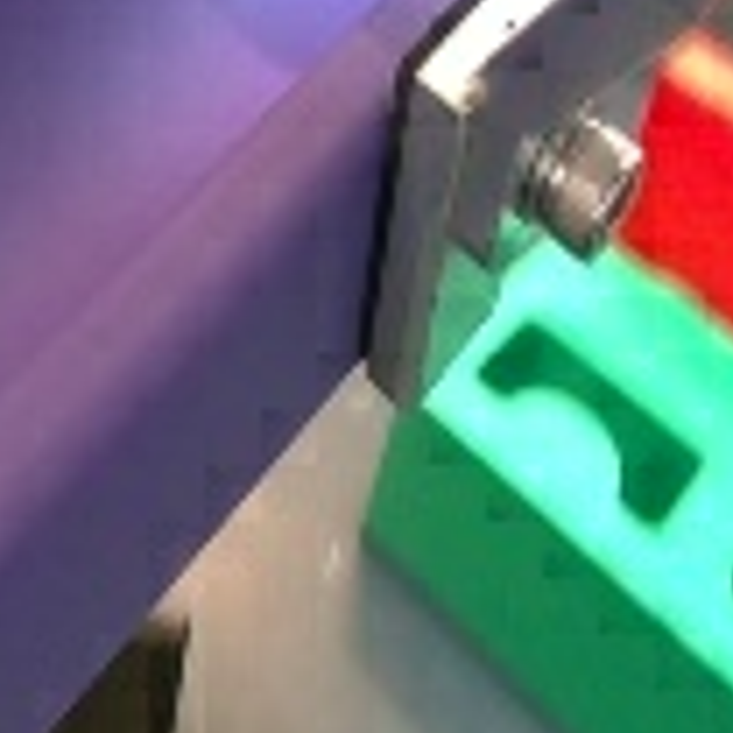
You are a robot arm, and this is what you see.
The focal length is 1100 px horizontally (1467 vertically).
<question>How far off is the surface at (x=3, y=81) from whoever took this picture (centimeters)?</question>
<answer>12.6 cm</answer>
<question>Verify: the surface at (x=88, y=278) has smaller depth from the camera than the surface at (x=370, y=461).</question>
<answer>yes</answer>
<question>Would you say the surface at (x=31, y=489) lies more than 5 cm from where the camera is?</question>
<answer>yes</answer>
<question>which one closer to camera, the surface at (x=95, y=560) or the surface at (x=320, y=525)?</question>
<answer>the surface at (x=95, y=560)</answer>
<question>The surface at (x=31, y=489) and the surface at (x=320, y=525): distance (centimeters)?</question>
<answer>25.8 cm</answer>
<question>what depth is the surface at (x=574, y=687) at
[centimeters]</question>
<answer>32.3 cm</answer>
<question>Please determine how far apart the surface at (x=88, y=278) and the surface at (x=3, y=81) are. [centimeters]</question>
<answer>2.3 cm</answer>
